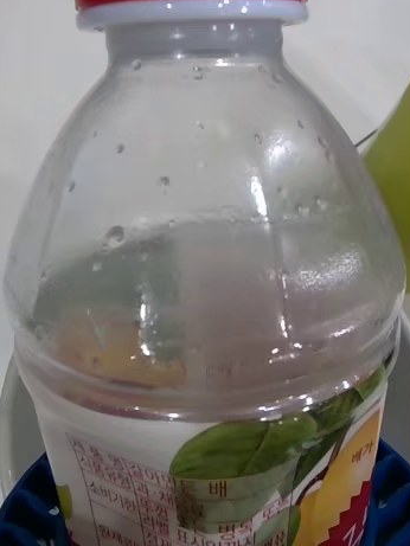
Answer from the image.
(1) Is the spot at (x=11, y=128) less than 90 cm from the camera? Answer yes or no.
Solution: yes
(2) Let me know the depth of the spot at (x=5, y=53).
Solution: approx. 49.3 cm
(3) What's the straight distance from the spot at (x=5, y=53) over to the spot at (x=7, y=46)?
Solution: approx. 0.9 cm
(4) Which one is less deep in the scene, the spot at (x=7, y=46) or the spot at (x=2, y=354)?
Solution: the spot at (x=2, y=354)
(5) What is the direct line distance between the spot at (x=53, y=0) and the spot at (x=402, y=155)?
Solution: approx. 41.8 cm
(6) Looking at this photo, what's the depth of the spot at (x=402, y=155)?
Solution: approx. 31.9 cm
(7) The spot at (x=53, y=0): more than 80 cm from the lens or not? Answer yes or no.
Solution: no
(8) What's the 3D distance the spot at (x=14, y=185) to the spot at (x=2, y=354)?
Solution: approx. 16.3 cm
